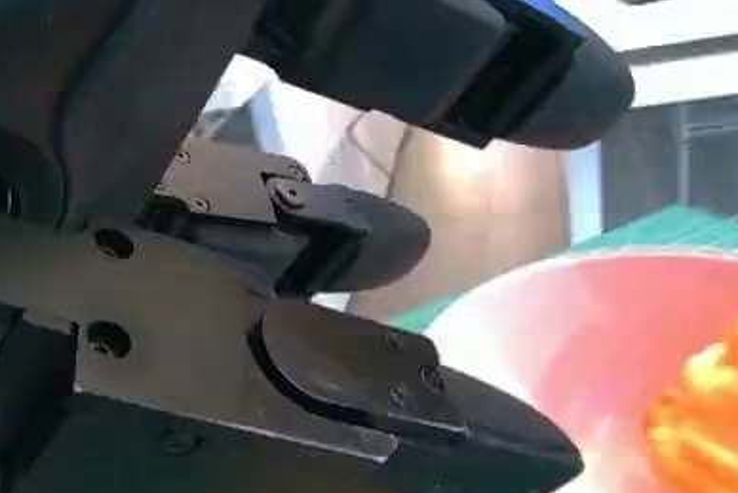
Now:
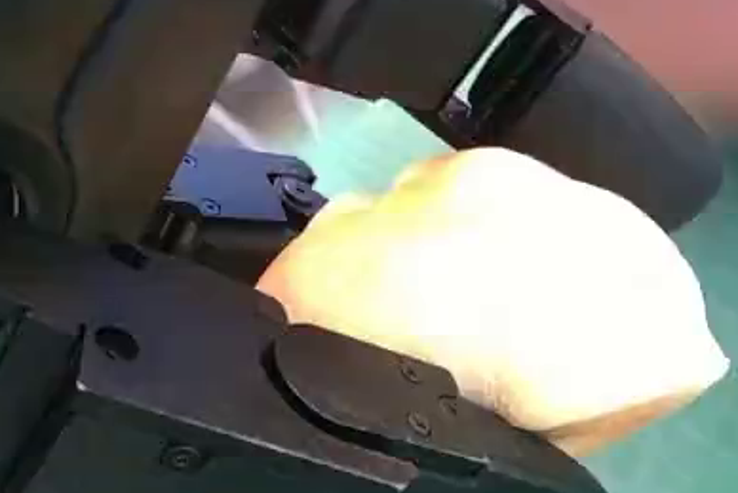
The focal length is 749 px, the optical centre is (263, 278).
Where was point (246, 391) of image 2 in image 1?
on the gripper
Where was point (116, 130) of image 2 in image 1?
on the gripper
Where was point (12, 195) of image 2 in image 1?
on the gripper
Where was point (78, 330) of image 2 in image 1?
on the gripper
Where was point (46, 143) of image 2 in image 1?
on the gripper
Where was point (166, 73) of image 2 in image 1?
on the gripper
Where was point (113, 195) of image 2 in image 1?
on the gripper
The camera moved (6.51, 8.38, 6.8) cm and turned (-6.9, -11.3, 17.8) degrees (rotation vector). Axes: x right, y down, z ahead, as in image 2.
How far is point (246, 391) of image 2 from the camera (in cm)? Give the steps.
Same point in image 1: it moves with the camera, so can't triangulate
Estimated depth: about 6.9 cm
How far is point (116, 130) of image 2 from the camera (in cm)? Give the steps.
Same point in image 1: it moves with the camera, so can't triangulate
Estimated depth: about 7.0 cm
